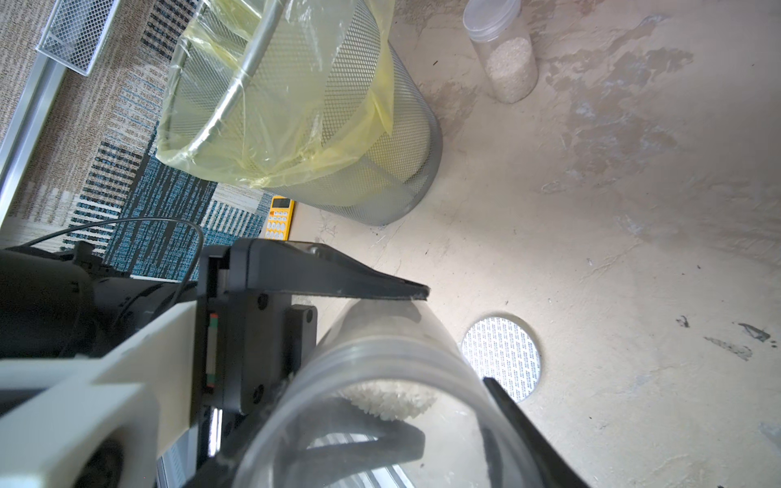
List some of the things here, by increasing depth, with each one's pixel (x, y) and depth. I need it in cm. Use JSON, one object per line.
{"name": "yellow plastic bag", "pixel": [221, 120], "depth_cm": 20.4}
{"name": "mesh trash bin", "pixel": [317, 108], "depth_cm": 23.2}

